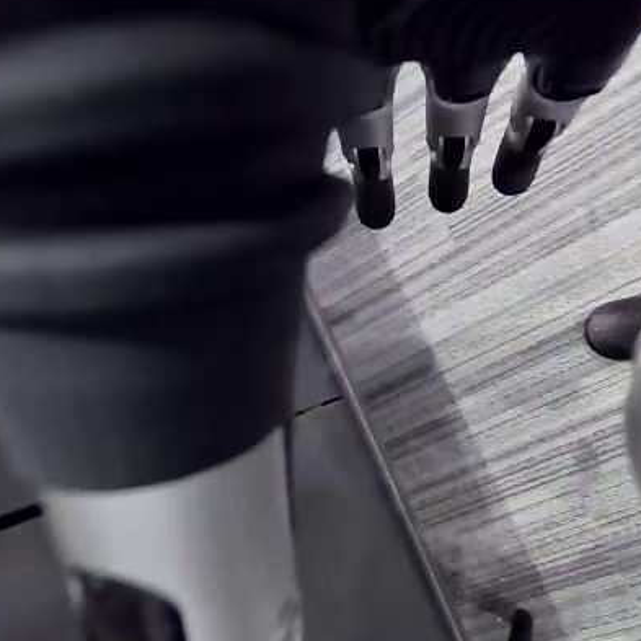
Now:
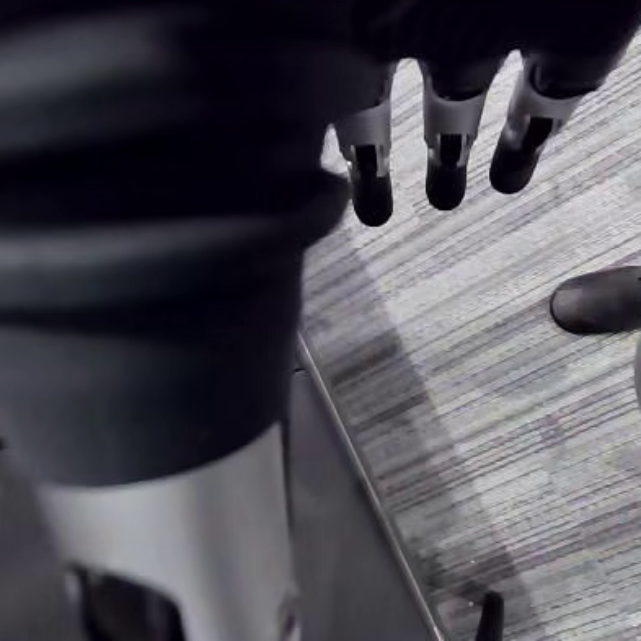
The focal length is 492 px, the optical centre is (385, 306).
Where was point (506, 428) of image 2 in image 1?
[538, 449]
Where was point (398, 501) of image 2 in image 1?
[430, 516]
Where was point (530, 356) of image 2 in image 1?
[564, 379]
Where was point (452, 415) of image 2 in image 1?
[485, 434]
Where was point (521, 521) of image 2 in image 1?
[552, 541]
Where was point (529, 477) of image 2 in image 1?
[561, 499]
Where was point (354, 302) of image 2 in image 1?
[390, 321]
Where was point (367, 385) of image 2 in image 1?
[401, 402]
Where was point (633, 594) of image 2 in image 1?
out of view
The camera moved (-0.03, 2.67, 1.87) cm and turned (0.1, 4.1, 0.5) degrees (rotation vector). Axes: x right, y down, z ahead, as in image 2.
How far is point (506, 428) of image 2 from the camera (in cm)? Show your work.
Same point in image 1: (538, 449)
Lens distortion: small
Corrected for the turn = (538, 449) rotated by (-0.1, -4.1, -0.5) degrees = (501, 446)
Parallax in y = 446 − 428 = 18 px
Pixels from centre = 446 − 306 = 140 px
Depth = (focal length × move down − pixels from centre × move ahead) ÷ parallax = (492 × 2.67 − 140 × 1.87) ÷ 18 = (1313.64 − 261.8) ÷ 18 = 1051.84 ÷ 18 = 58.4 cm
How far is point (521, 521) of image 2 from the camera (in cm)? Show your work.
Same point in image 1: (552, 541)
Lens distortion: small
Corrected for the turn = (552, 541) rotated by (-0.1, -4.1, -0.5) degrees = (516, 536)
Parallax in y = 536 − 521 = 15 px
Pixels from centre = 536 − 306 = 230 px
Depth = (focal length × move down − pixels from centre × move ahead) ÷ parallax = (492 × 2.67 − 230 × 1.87) ÷ 15 = (1313.64 − 430.1) ÷ 15 = 883.54 ÷ 15 = 58.9 cm
